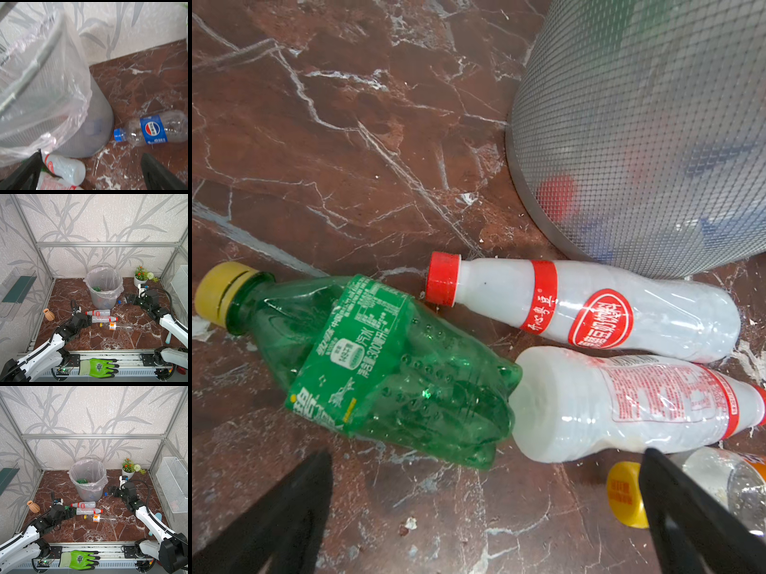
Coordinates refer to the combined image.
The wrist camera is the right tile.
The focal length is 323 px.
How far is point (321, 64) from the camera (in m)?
0.234
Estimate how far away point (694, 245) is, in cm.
19.5
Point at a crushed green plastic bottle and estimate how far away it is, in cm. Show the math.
Pixel: (394, 367)
Edge pixels: (199, 286), (512, 426)
Size in pixels = sqrt((512 - 199)^2 + (426 - 286)^2) = 343 px
True size: about 15.7 cm
Distance from the camera = focal length * true size / size in pixels = 323 * 15.7 / 343 = 14.8 cm
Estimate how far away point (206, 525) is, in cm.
14.7
